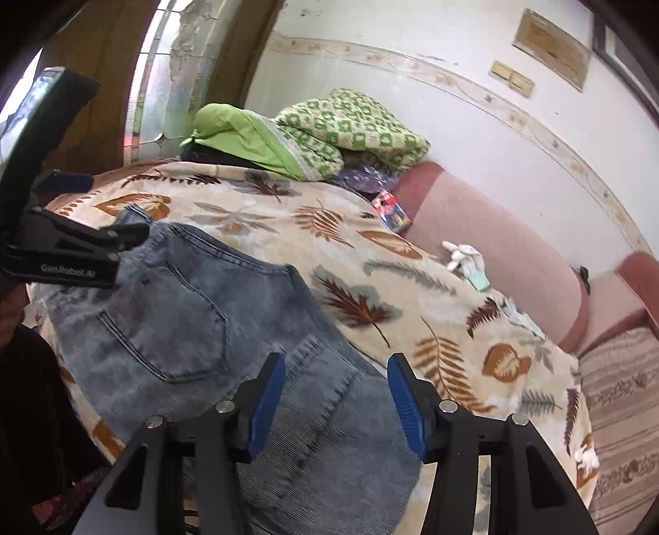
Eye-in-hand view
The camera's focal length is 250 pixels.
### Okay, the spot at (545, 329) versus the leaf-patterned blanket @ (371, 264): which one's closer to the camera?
the leaf-patterned blanket @ (371, 264)

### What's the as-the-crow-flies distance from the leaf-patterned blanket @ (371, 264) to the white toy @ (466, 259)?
about 31cm

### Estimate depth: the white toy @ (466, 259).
about 60cm

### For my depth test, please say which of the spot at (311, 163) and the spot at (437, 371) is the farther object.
the spot at (311, 163)

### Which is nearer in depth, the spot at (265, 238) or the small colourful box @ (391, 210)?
the spot at (265, 238)

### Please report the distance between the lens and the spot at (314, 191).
about 61cm

